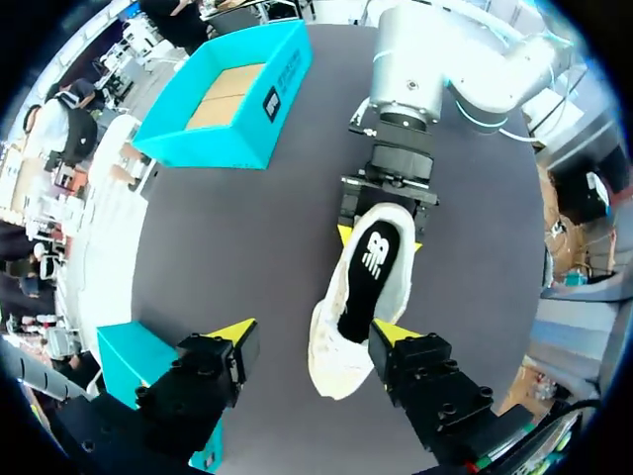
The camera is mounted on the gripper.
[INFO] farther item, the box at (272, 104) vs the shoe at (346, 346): box
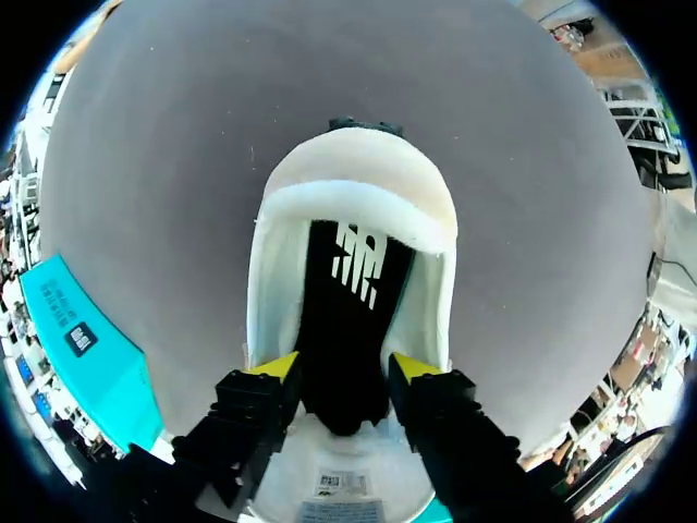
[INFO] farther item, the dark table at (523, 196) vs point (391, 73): dark table at (523, 196)
